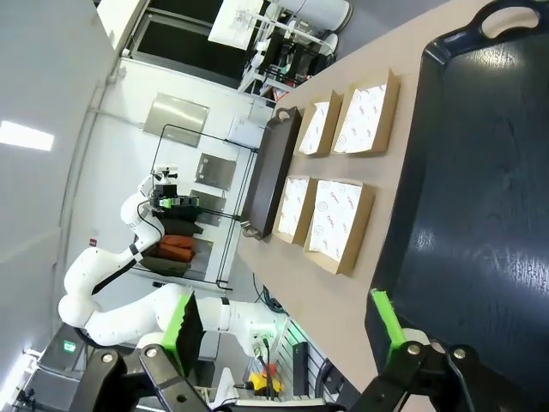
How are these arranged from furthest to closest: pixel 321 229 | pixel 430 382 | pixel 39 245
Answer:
pixel 39 245
pixel 321 229
pixel 430 382

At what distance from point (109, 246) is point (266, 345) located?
3854mm

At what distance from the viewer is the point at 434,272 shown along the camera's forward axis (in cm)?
31.0

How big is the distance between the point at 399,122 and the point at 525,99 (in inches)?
8.61

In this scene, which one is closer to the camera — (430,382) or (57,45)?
(430,382)

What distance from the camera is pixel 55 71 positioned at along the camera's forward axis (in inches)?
83.96

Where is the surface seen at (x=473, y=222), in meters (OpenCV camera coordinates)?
(0.203, 0.010, 0.275)

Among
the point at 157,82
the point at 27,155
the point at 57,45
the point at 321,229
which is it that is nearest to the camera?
the point at 321,229

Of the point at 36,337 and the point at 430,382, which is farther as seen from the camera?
the point at 36,337

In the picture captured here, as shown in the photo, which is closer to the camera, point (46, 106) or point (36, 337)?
point (46, 106)

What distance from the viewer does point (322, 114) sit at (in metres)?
0.684

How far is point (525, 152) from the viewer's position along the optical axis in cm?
22.5

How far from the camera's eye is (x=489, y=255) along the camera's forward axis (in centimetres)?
24.8

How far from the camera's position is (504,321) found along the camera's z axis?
0.697ft

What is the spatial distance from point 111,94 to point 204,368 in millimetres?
4461

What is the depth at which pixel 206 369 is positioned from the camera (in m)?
4.573

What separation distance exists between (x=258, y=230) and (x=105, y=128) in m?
3.827

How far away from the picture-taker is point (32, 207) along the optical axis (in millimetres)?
2522

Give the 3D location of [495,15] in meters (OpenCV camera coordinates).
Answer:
(0.273, -0.246, 0.257)

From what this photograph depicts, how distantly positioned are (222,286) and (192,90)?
2.922 meters

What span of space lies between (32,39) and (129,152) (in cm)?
243.7

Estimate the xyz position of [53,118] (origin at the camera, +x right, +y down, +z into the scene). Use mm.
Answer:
(-2238, -953, 2474)

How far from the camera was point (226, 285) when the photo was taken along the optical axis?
4619 mm
